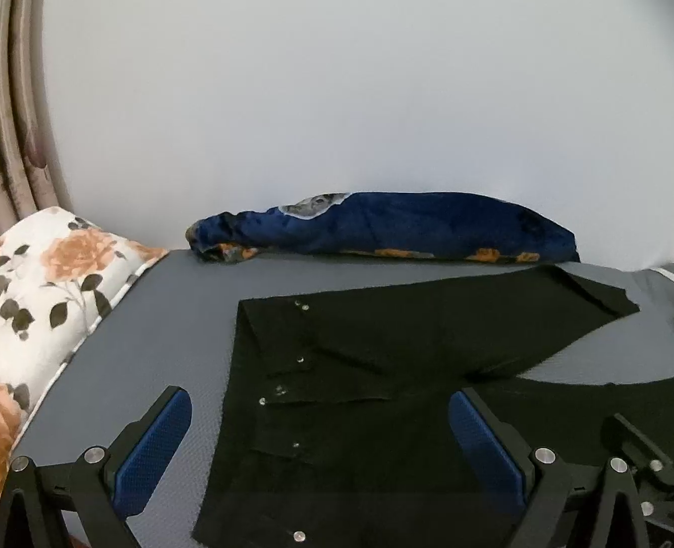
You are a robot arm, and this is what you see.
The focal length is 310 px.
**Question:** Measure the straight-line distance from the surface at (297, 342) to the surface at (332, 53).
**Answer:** 56.3 centimetres

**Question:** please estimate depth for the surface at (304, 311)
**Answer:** 46.0 centimetres

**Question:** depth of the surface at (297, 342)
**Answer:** 40.4 centimetres

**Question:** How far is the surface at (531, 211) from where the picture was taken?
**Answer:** 59.3 centimetres

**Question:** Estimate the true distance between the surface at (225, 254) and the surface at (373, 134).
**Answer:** 40.1 centimetres

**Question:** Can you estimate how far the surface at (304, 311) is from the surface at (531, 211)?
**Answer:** 54.3 centimetres

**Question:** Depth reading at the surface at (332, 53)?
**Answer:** 52.7 centimetres

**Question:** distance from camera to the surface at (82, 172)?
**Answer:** 67.4 centimetres

